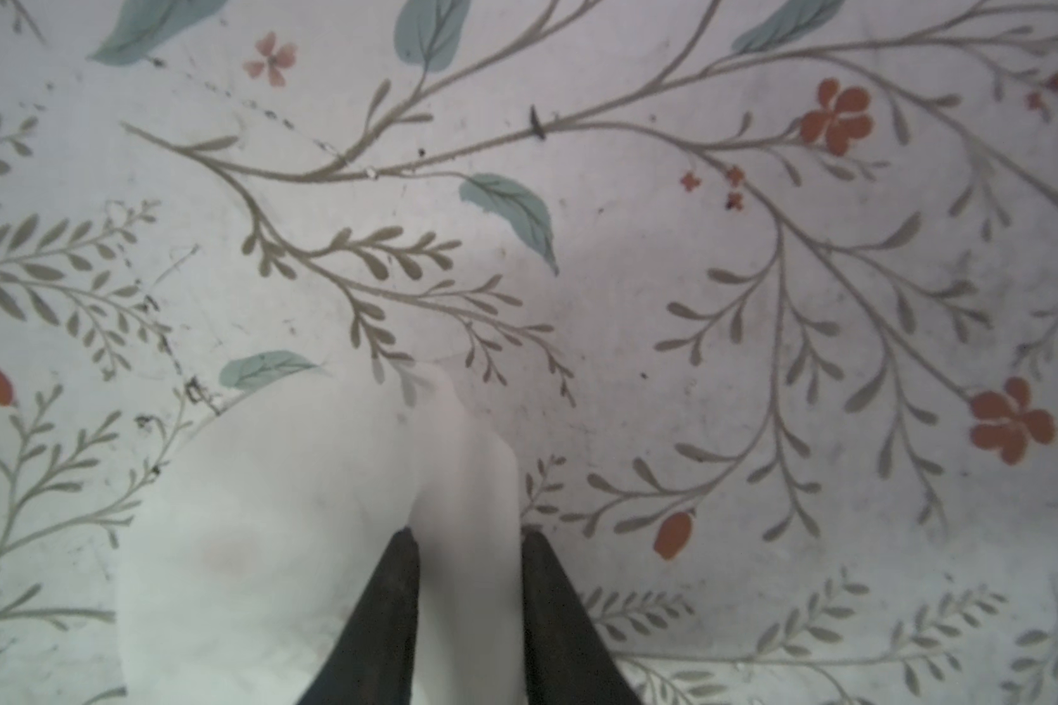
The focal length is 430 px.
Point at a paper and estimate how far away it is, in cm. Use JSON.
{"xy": [274, 538], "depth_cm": 9.8}
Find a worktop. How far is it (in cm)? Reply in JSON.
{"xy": [722, 274], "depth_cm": 9.6}
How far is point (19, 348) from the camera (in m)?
0.097
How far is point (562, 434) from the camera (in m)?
0.098
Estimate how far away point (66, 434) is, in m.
0.098
